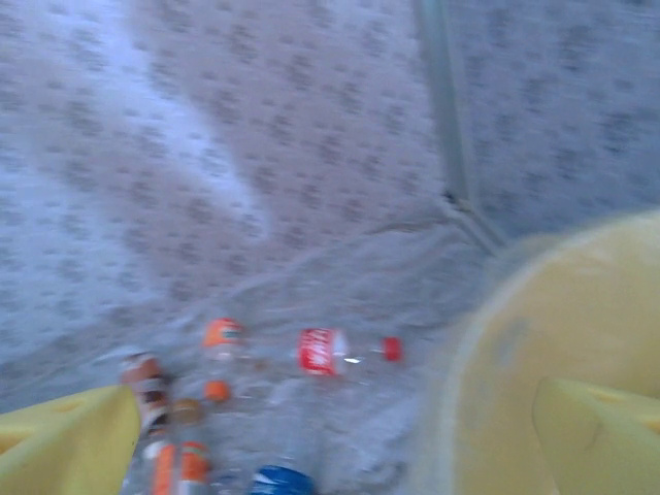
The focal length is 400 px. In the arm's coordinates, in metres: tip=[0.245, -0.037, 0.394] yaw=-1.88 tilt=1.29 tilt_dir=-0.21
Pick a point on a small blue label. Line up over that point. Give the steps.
Small blue label: pixel (273, 480)
Spot straight below the gripper: below the picture
Offset right in the picture: about -0.175 m
Offset up in the picture: about 0.098 m
Picture right, in the arm's axes = (cos(yaw), sin(yaw)) = (cos(-1.88), sin(-1.88)) = (-0.304, -0.953)
Picture up, in the arm's axes = (-sin(yaw), cos(yaw)) = (0.953, -0.304)
Move = offset right * picture right + offset up * picture up = -0.175 * (-0.304, -0.953) + 0.098 * (0.953, -0.304) = (0.147, 0.137) m
New position = tip + move = (0.245, -0.037) + (0.147, 0.137) = (0.392, 0.100) m
Distance to move = sqrt(0.147^2 + 0.137^2) = 0.201 m
Lined up before the move (within 0.02 m)? 0.201 >= 0.02, so no
